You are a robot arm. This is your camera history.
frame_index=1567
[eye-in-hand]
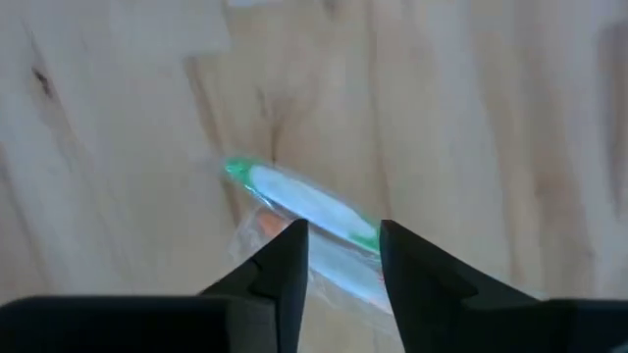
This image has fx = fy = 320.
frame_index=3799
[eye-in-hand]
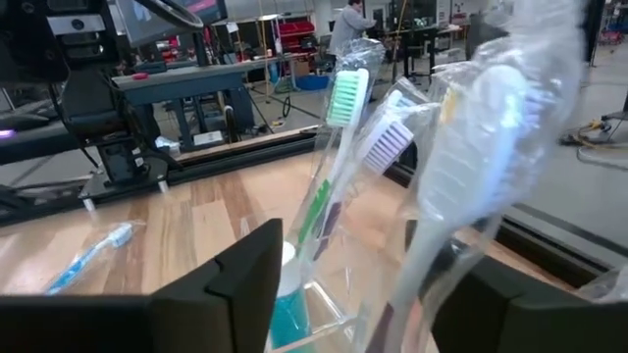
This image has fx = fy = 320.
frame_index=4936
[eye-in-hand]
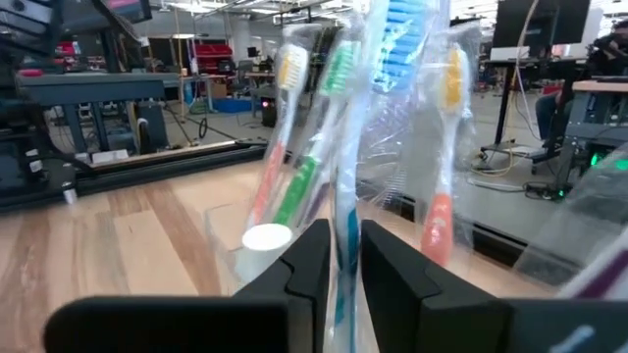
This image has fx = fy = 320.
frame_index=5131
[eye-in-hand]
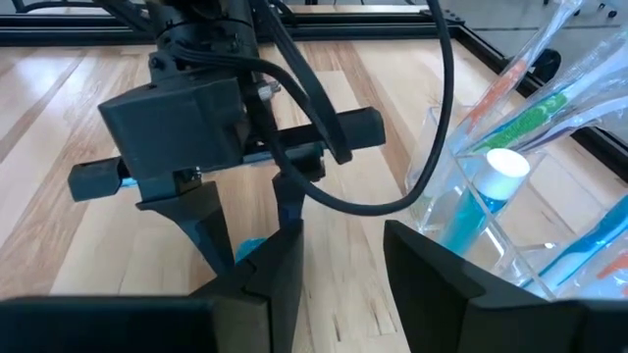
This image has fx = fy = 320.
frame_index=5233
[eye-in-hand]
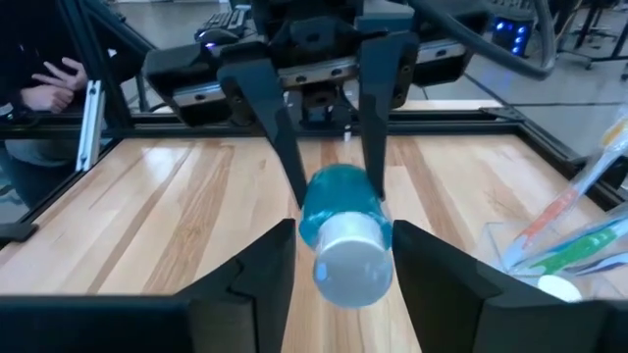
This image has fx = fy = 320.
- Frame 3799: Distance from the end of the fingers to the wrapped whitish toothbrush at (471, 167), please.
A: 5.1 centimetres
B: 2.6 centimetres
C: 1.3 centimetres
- A
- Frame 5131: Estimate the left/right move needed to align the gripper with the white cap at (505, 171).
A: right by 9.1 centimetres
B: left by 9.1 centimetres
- A
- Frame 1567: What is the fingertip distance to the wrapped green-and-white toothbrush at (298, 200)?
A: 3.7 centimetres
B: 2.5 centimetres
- A
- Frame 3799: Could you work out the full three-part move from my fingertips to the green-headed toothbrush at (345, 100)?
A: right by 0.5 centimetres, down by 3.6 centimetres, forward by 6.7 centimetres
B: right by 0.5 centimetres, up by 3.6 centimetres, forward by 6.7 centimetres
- B
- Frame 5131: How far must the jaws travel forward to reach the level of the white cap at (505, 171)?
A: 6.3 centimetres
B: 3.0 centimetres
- A
